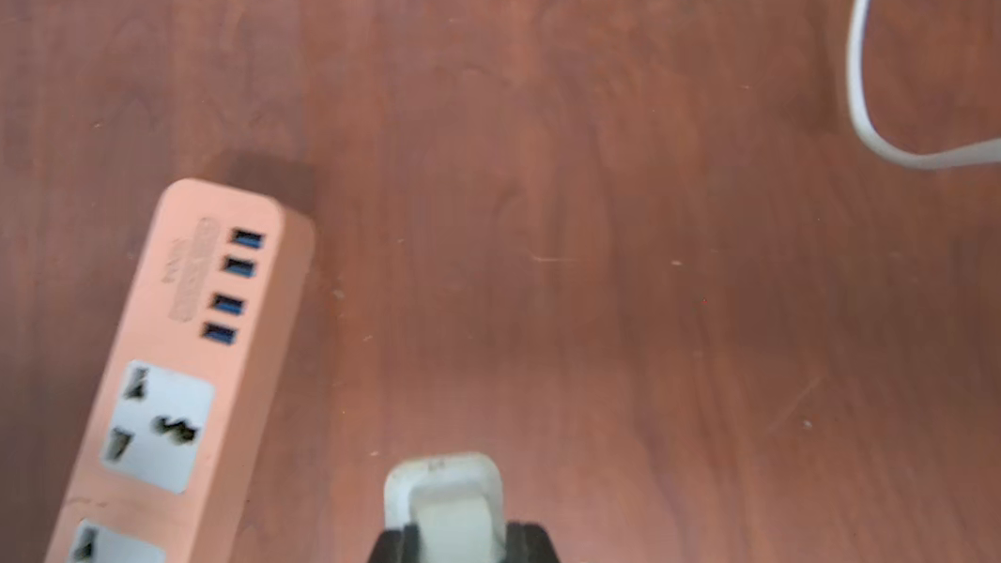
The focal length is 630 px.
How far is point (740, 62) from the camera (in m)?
0.247
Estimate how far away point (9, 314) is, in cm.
27.1
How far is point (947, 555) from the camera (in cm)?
20.1
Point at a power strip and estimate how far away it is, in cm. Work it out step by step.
Pixel: (155, 497)
Edges: (86, 427), (249, 478)
Size in pixels = √((249 − 86)² + (478 − 427)²) = 171 px
Physical size ≈ 5.7 cm
Distance from the camera = focal length × physical size / size in pixels = 630 × 5.7 / 171 = 21.0 cm
